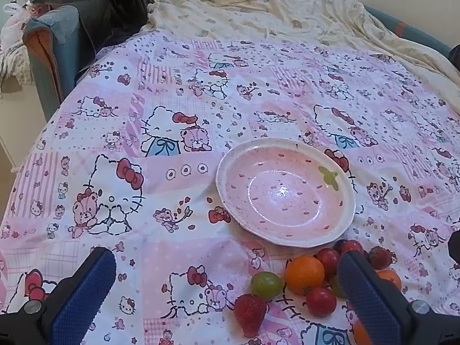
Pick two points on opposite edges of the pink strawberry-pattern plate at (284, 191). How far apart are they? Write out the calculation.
Actual size ≈ 19.7 cm
Opposite edges: (221, 160), (349, 224)
Apparent size = √((349 − 221)² + (224 − 160)²) = 143 px
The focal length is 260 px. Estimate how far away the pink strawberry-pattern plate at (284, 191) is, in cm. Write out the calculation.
Depth = focal length × actual size / apparent size = 260 × 19.7 / 143 = 35.8 cm
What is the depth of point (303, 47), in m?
0.855
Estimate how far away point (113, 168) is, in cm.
33.8
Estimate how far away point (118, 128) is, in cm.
38.3
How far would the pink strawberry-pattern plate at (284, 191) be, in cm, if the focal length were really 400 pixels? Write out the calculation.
Depth = focal length × actual size / apparent size = 400 × 19.7 / 143 = 55.1 cm
